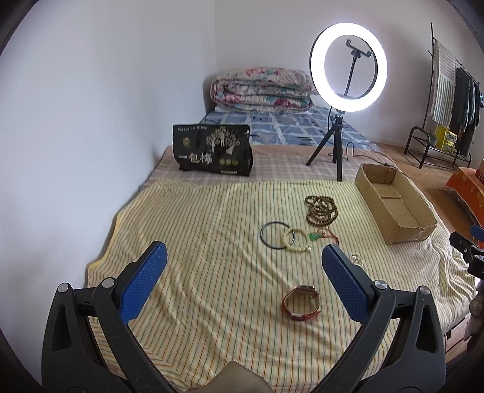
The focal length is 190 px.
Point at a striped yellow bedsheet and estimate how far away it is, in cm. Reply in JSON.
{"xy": [211, 229], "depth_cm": 37.4}
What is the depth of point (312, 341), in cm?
19.3
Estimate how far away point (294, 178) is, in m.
0.525
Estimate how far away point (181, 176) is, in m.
0.541
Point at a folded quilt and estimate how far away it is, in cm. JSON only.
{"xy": [262, 89], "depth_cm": 111.9}
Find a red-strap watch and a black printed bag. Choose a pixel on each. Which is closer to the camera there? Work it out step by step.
Red-strap watch: at (302, 303), depth ≈ 24.9 cm
Black printed bag: at (213, 149), depth ≈ 51.2 cm
Depths: 24.9 < 51.2
Closer to the camera: red-strap watch
